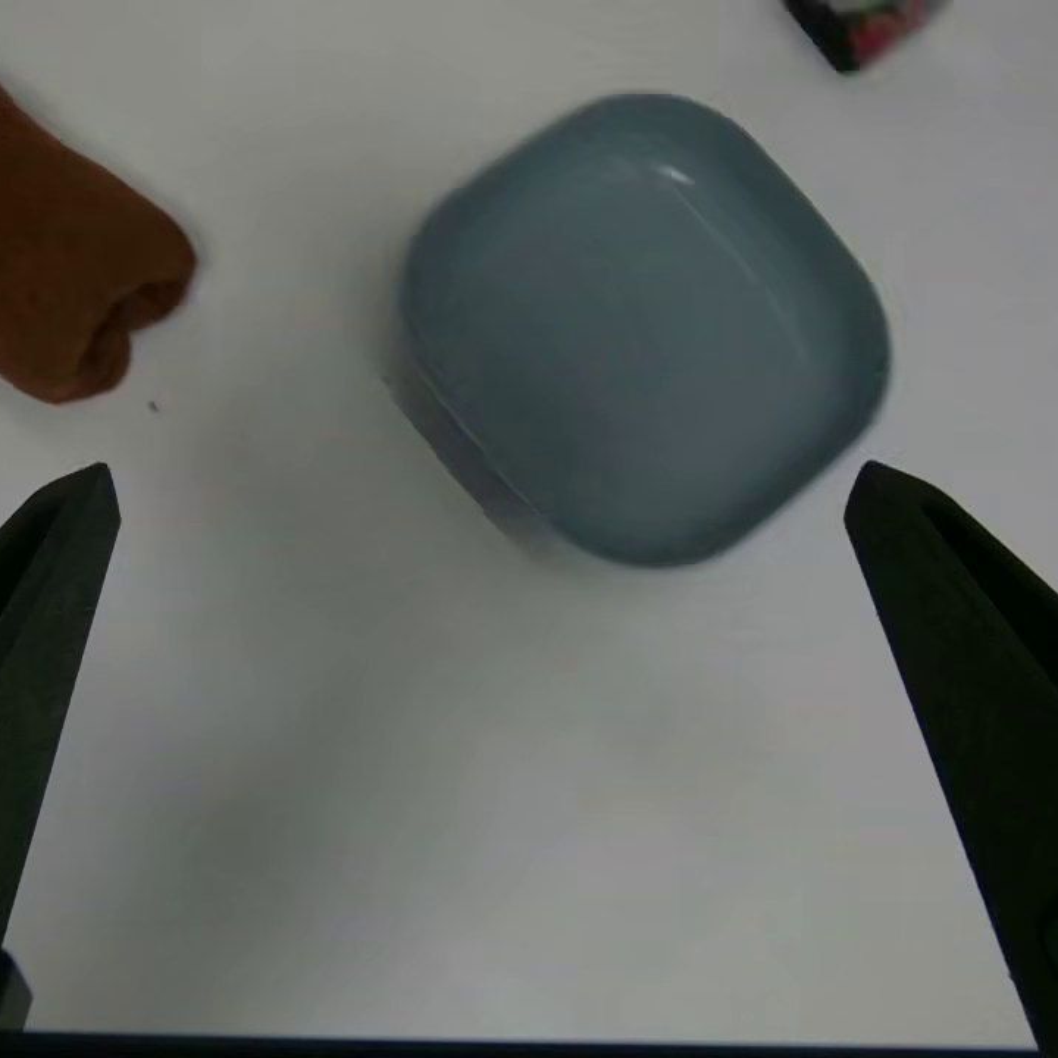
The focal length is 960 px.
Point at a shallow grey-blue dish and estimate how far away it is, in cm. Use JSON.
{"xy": [647, 318], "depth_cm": 30.7}
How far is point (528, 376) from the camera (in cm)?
29.8
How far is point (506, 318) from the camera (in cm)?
30.1
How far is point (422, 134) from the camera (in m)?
0.314
